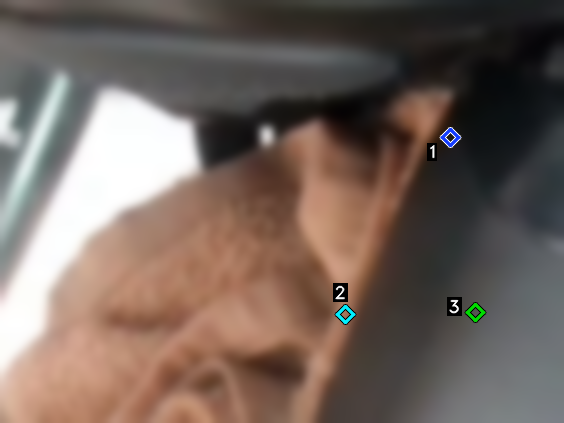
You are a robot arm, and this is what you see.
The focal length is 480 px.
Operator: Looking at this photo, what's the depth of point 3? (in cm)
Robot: roughly 5.6 centimeters
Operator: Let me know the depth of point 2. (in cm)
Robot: roughly 7.4 centimeters
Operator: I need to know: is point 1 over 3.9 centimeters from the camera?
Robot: yes
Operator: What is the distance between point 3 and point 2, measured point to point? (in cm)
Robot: roughly 2.3 centimeters
